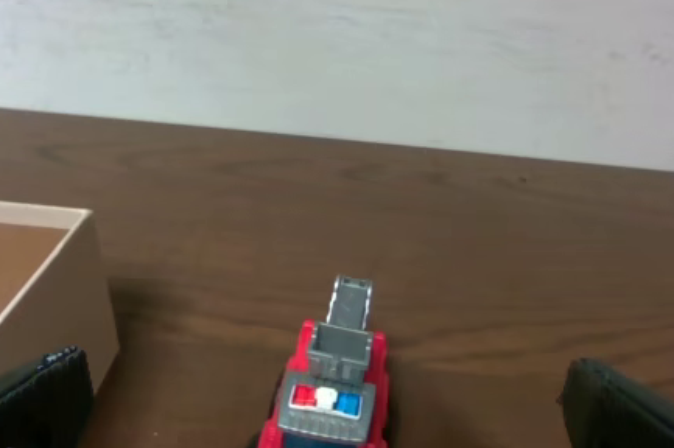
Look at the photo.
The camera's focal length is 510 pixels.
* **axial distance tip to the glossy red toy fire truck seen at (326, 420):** 8.0 cm.
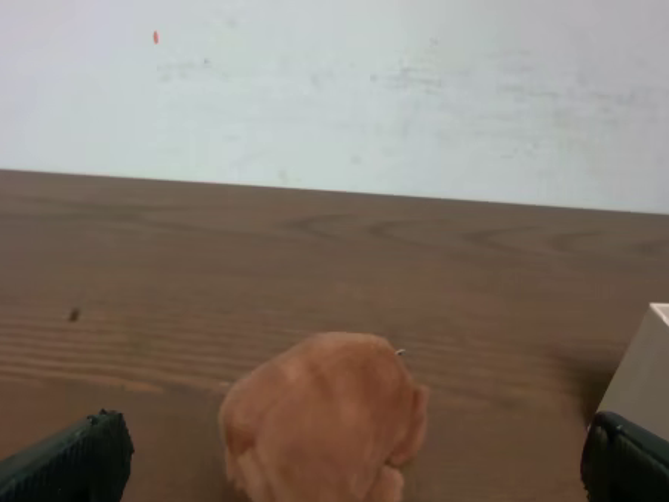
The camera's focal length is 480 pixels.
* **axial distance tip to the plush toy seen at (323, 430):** 8.8 cm.
